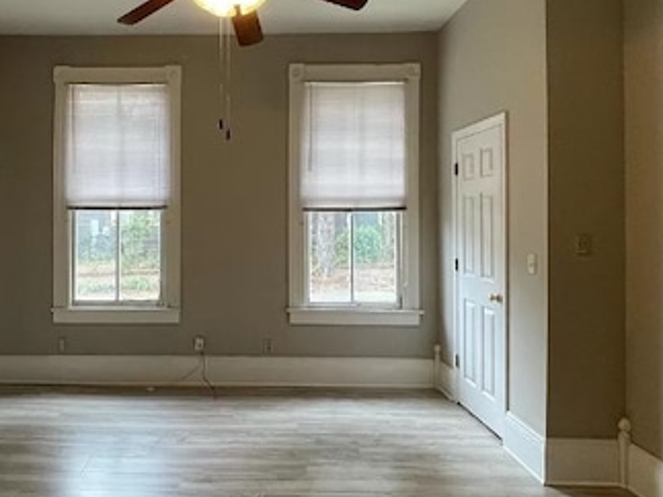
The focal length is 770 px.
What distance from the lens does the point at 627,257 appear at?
4258 millimetres

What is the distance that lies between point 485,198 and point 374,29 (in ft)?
6.27

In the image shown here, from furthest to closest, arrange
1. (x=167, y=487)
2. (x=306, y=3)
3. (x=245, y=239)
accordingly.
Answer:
(x=245, y=239), (x=306, y=3), (x=167, y=487)

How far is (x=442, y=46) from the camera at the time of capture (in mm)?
6254

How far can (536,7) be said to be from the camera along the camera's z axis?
432 cm

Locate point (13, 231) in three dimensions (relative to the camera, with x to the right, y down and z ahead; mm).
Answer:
(-2667, -137, 6167)

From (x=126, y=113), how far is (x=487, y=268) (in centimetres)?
314

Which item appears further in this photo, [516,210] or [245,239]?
[245,239]

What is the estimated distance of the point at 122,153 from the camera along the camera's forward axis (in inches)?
245

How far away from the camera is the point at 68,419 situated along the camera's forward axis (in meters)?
5.23

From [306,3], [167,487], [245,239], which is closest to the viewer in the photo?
[167,487]

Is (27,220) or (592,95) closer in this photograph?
(592,95)

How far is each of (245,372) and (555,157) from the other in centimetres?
327

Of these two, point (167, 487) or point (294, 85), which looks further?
point (294, 85)

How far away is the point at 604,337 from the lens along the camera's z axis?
14.2 ft

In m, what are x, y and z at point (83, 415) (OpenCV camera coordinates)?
(-1.75, 1.17, 5.34)

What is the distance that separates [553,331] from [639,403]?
1.71 ft

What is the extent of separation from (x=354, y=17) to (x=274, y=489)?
3548 mm

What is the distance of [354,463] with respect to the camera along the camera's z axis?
15.0 feet

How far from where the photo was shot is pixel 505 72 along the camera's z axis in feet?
15.8

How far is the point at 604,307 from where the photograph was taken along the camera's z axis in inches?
169

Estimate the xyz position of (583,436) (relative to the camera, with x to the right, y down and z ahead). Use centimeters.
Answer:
(130, 97, 437)

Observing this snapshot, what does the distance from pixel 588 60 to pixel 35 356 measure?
15.5 feet
